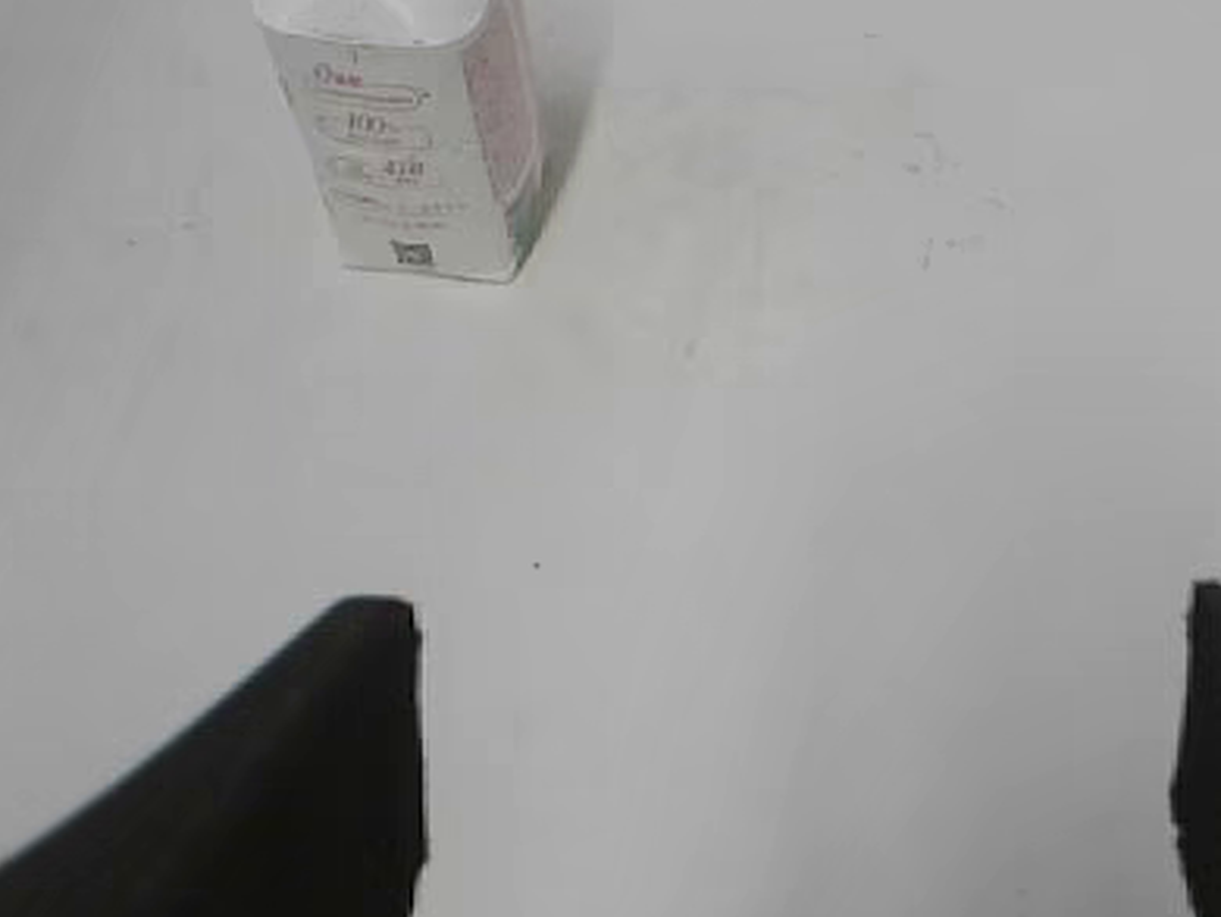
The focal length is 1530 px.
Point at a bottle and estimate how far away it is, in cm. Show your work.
Pixel: (392, 23)
Edge pixels: (280, 74), (523, 28)
Size in the image = √((523 - 280)² + (74 - 28)²) = 247 px
Physical size ≈ 6.2 cm
Depth = focal length × physical size / size in the image = 1530 × 6.2 / 247 = 38.4 cm
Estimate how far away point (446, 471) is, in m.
0.404
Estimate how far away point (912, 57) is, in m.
0.498
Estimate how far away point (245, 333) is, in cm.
43.3
